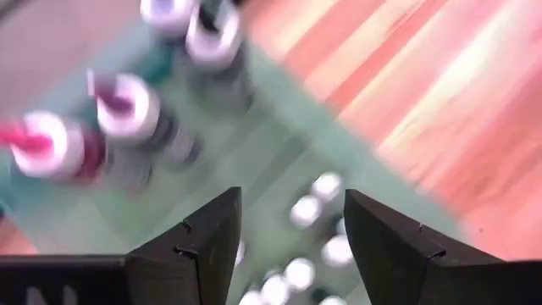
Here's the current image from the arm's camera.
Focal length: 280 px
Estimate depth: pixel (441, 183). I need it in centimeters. 22.7
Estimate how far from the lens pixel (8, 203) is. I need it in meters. 0.220
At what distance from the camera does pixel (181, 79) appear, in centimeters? 24.1
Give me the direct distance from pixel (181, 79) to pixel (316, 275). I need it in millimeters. 199
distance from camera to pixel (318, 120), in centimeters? 23.5
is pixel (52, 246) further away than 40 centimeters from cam no
